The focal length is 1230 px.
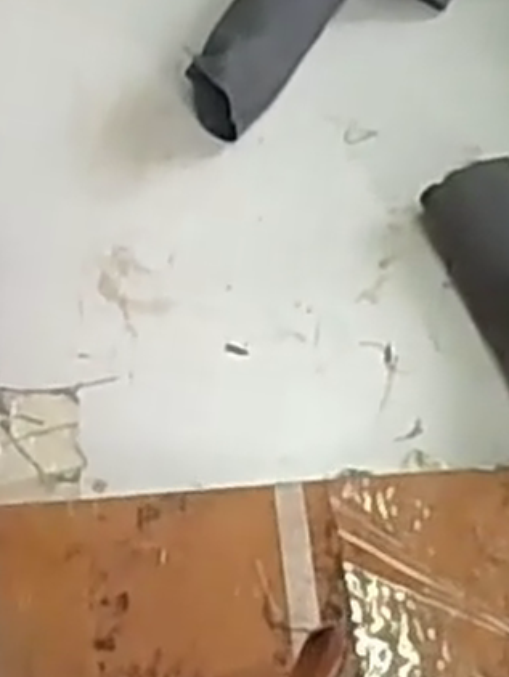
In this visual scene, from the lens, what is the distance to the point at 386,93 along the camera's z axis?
465mm

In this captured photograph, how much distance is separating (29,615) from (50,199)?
0.497ft

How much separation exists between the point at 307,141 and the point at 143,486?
14.3cm

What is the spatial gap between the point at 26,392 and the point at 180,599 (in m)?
0.089

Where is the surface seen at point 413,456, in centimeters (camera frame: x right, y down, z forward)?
(5.2, 3.9, 41.2)

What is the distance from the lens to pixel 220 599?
0.378 m

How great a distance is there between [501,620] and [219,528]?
0.292 feet

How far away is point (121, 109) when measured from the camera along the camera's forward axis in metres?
0.457

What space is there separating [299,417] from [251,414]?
1.6 centimetres

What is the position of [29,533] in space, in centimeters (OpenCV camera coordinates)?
(-7.1, 6.1, 38.2)

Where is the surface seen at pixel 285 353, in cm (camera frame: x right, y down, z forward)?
(1.0, 0.5, 42.4)

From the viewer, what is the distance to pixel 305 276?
17.08 inches

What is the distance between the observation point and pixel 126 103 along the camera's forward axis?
0.458 meters

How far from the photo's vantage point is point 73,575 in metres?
0.378

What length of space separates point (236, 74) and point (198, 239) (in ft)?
0.195

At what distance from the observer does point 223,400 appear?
41.6cm

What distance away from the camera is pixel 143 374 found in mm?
417

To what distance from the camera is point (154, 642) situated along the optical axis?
1.222 feet
